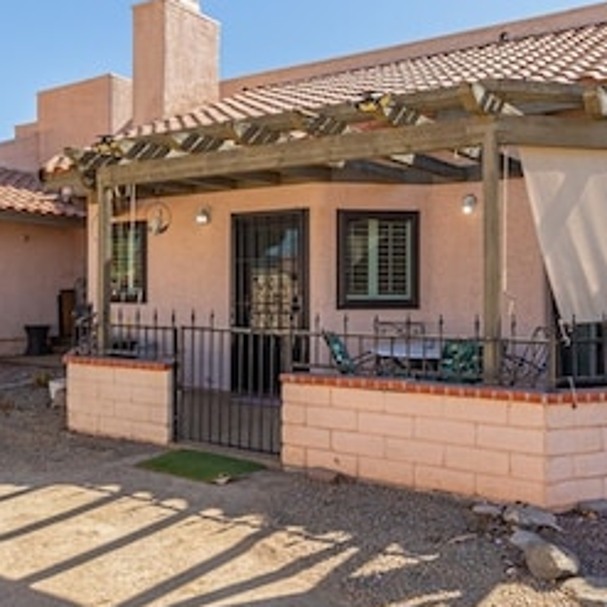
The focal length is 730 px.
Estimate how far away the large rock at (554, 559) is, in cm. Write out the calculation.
Edges: (523, 561), (578, 561)
Physical size ≈ 36.4 cm
Size in pixels = 578 − 523 = 55 px
Distance = focal length × physical size ÷ size in pixels = 730 × 36.4 ÷ 55 = 483.1 cm
